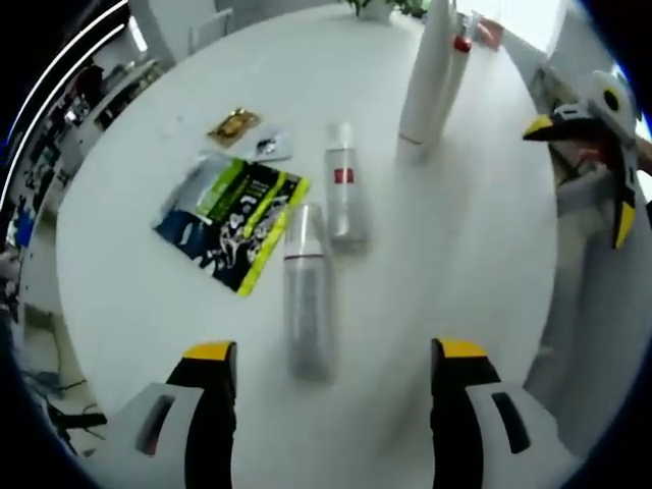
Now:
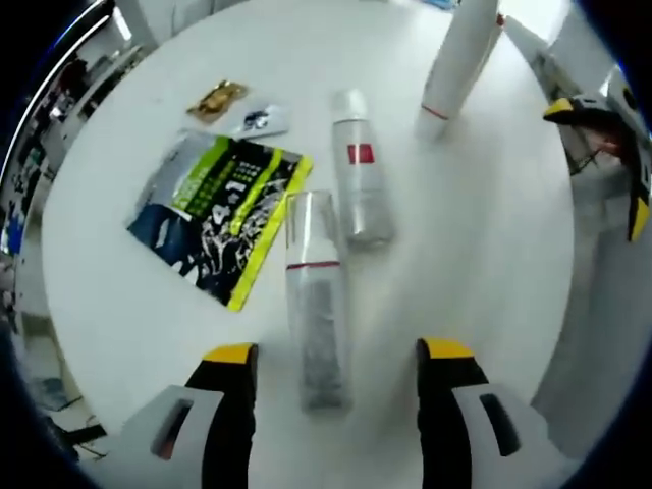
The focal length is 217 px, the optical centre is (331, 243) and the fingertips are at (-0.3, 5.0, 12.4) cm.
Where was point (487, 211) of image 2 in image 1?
[460, 223]
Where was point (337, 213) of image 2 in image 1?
[325, 220]
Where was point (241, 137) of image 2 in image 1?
[254, 160]
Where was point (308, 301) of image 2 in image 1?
[298, 283]
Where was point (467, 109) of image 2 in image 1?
[447, 134]
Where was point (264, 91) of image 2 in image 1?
[273, 120]
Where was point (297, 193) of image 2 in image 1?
[296, 205]
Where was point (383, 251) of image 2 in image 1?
[362, 253]
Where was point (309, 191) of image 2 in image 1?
[305, 203]
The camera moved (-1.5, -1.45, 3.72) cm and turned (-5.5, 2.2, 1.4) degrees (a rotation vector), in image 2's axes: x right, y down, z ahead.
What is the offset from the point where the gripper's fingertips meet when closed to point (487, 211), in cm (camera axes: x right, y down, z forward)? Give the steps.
Same point in image 1: (460, 223)
Lens distortion: too large to triangulate
Estimated depth ~ 14.3 cm
Right of the camera ~ 12.8 cm
Down from the camera ~ -2.6 cm
Offset = (right, down, depth) - fingertips = (12.8, -2.6, 14.3) - (-0.3, 5.0, 12.4) = (13.1, -7.6, 1.9) cm
If I closed now, would that point be between the fingertips? no
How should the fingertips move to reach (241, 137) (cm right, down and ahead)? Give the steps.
Same point in image 1: (254, 160)
Lens distortion: too large to triangulate
Estimated depth ~ 16.0 cm
Right of the camera ~ -7.7 cm
Down from the camera ~ -9.2 cm
Offset = (right, down, depth) - fingertips = (-7.7, -9.2, 16.0) - (-0.3, 5.0, 12.4) = (-7.4, -14.2, 3.6) cm
If I closed now, would that point be between the fingertips? no
